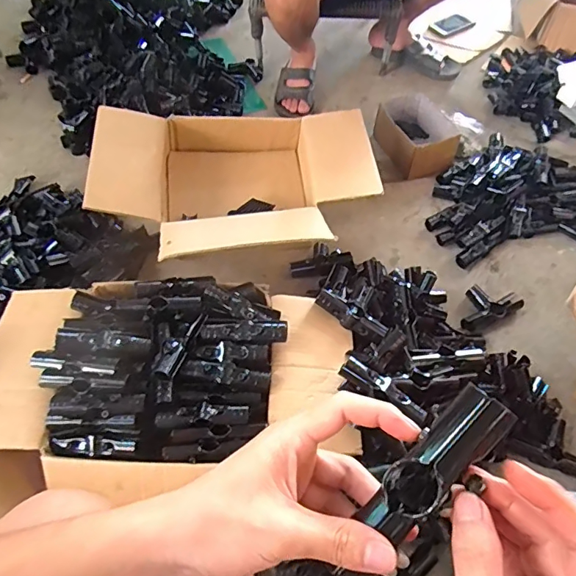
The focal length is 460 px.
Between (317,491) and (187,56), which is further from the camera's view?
(187,56)

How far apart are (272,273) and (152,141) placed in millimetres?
359

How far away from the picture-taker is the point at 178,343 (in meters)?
0.688

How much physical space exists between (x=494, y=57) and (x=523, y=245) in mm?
797

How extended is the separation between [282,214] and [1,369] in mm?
526

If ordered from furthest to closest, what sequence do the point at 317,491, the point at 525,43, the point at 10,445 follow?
the point at 525,43 > the point at 10,445 > the point at 317,491

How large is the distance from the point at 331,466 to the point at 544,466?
2.115 ft

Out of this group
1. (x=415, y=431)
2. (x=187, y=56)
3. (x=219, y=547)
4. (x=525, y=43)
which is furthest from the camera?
(x=525, y=43)

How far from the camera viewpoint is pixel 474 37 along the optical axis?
5.182ft

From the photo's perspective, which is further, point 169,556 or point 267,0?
point 267,0

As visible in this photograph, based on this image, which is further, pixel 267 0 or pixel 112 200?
pixel 267 0

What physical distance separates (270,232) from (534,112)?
937 mm

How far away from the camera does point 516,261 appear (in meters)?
1.037

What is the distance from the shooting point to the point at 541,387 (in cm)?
81.2

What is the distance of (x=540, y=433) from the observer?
774mm

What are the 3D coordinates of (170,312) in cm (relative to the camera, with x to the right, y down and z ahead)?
(-18.2, 3.8, 72.2)

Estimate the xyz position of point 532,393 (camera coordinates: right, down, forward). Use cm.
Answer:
(40.9, 17.7, 77.8)

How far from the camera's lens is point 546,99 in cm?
129.5

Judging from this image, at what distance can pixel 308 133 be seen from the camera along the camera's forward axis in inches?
41.81

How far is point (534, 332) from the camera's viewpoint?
3.048 feet

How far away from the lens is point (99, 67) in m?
1.270

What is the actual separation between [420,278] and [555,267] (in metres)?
0.372

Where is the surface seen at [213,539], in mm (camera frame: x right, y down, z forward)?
(-38, 129, 237)
